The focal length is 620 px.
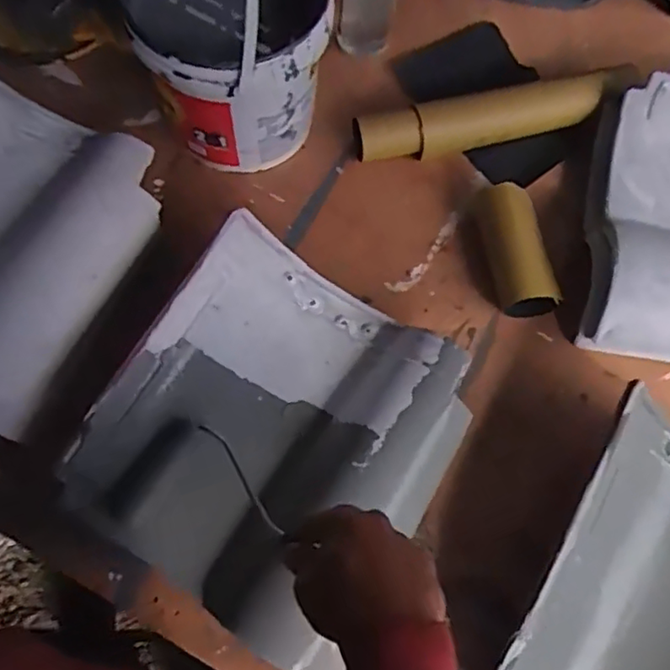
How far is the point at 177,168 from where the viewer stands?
69.8 centimetres

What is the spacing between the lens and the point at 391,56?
2.570 ft

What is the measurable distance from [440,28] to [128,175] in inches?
17.45

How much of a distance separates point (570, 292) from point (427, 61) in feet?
1.115

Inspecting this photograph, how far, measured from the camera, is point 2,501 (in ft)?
1.910

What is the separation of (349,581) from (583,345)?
1.312 ft

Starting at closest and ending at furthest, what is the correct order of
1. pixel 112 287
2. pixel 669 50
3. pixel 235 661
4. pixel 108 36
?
pixel 235 661 → pixel 112 287 → pixel 108 36 → pixel 669 50

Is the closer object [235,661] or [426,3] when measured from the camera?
[235,661]

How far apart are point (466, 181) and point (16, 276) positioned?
1.653ft

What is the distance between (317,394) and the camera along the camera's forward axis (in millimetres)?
633

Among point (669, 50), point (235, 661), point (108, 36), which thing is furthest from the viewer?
point (669, 50)

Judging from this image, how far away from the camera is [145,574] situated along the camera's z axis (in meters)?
0.569

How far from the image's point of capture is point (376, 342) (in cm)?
62.8

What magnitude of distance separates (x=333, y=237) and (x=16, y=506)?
416mm

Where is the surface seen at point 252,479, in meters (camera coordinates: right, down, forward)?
(-0.076, 0.133, 0.577)

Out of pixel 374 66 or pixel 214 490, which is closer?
pixel 214 490

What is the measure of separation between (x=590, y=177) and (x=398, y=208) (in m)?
0.226

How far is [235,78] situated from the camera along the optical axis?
21.86 inches

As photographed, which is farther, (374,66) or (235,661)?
(374,66)

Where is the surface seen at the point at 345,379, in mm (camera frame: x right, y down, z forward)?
(10, 44, 623)

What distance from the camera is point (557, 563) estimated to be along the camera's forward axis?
0.526 meters

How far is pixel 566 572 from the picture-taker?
52.8 cm

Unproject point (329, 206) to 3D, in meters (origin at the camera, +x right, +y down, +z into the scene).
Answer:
(-0.005, -0.148, 0.710)
